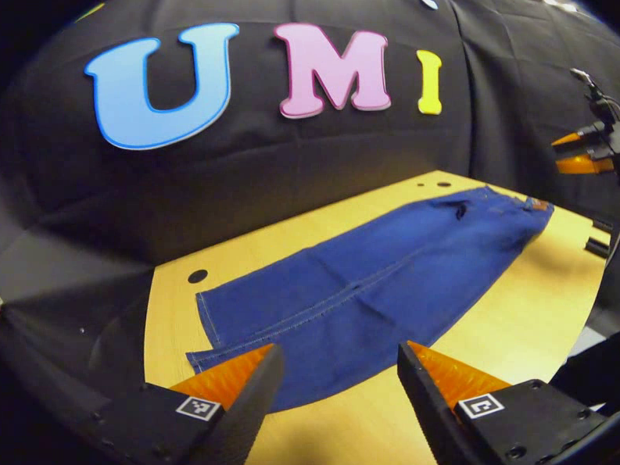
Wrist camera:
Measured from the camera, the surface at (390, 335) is 11.9 inches away.
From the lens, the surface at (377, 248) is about 19.4 inches away.
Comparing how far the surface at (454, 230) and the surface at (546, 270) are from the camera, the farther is the surface at (454, 230).
